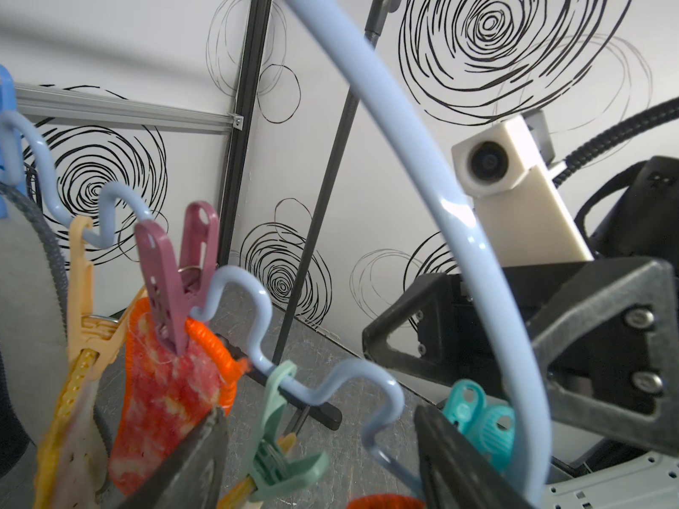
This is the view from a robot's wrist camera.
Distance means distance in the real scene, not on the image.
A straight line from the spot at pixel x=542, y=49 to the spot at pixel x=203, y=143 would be 26.3 inches long.
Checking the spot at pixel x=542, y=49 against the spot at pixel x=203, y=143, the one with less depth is the spot at pixel x=542, y=49.
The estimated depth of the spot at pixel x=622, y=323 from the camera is 4.6 inches.
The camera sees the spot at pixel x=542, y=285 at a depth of 5.8 inches.
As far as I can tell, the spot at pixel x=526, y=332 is 4.0 inches from the camera.
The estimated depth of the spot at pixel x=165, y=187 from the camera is 24.5 inches.
